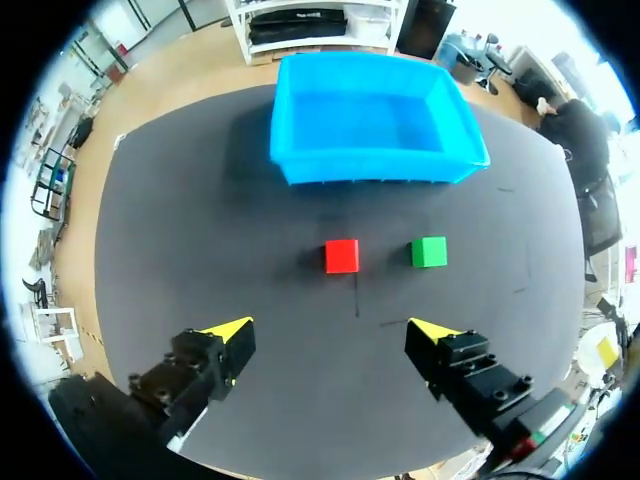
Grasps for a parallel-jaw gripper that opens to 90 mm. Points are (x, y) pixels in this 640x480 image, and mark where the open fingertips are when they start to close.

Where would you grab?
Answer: [[315, 257], [364, 256]]

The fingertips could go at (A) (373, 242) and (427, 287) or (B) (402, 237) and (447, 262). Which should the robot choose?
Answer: B

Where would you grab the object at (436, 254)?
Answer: [[399, 228], [446, 277]]

